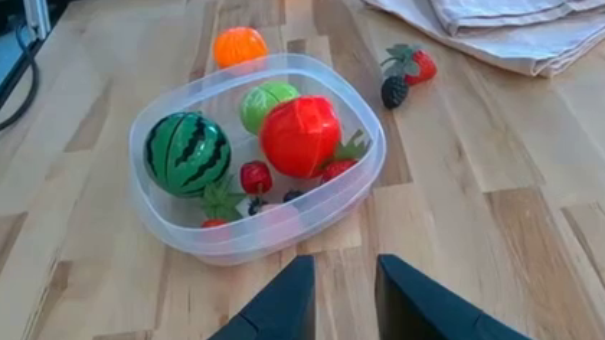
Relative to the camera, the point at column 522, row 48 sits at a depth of 0.418 m.
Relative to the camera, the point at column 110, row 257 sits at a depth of 0.324 m.
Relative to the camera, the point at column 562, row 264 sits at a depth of 0.266 m.
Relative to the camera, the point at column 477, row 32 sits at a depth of 0.449 m.
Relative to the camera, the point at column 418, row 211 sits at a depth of 0.312 m.
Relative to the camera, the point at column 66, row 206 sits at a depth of 0.367 m.
